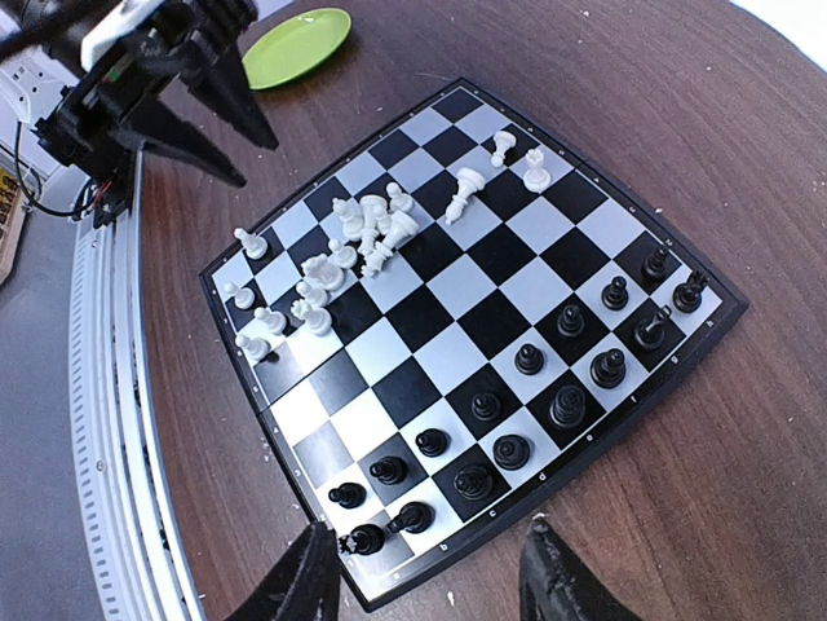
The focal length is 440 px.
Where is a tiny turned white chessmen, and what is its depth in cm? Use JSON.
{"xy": [472, 181], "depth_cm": 27.0}
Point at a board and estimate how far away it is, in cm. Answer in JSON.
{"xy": [427, 335], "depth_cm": 25.5}
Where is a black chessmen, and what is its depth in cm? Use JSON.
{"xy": [610, 362], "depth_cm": 20.6}
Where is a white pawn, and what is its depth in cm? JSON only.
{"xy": [242, 296], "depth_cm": 30.0}
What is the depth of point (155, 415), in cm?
31.3
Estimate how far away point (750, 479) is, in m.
0.185
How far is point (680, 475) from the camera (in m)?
0.200
